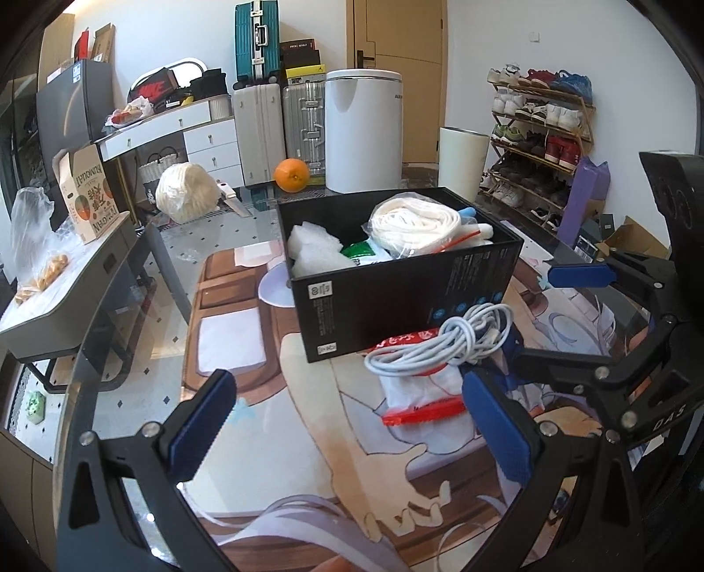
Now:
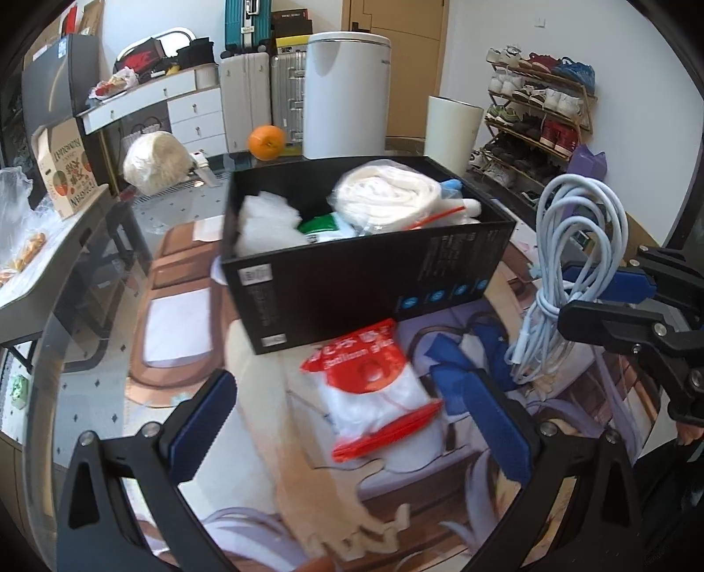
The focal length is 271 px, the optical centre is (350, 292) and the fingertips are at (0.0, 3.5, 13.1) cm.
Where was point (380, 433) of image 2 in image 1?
[421, 422]
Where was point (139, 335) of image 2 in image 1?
[191, 350]
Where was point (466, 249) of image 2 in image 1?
[483, 266]
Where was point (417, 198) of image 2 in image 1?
[441, 226]
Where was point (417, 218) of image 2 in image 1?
[443, 243]
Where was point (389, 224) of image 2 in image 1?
[420, 248]
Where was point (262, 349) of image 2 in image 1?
[316, 356]
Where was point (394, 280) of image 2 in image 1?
[425, 295]
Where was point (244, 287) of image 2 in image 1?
[310, 300]
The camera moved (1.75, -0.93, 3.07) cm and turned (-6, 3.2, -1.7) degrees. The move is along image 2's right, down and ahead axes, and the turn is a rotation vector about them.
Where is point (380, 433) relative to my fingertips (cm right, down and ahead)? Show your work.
Match in image 1: (421, 422)
Lens distortion: large, but it has little effect on this depth
Without the rotation = (421, 422) rotated by (6, -3.2, 1.7) degrees = (399, 389)
Parallax in y = 389 - 433 = -44 px
Pixels from centre = 389 - 292 = 97 px
Depth = (focal length × move down - pixels from centre × move ahead) / parallax = (271 × (-0.93) - 97 × 3.07) / (-44) = (-252.03 - 297.79) / (-44) = -549.82 / (-44) = 12.5 cm
Right of the camera ≈ 1.5 cm
Down from the camera ≈ 7.2 cm
Offset = (right, down, depth) - fingertips = (1.5, 7.2, 12.5) - (0.0, 3.5, 13.1) = (1.5, 3.7, -0.6) cm
Would closing now pinch that exact spot? no
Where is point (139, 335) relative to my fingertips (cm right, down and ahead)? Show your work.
Match in image 1: (191, 350)
Lens distortion: too large to triangulate
Depth ≈ 15.9 cm
Right of the camera ≈ -16.2 cm
Down from the camera ≈ 3.3 cm
Offset = (right, down, depth) - fingertips = (-16.2, 3.3, 15.9) - (0.0, 3.5, 13.1) = (-16.2, -0.2, 2.8) cm
Would closing now pinch that exact spot? no
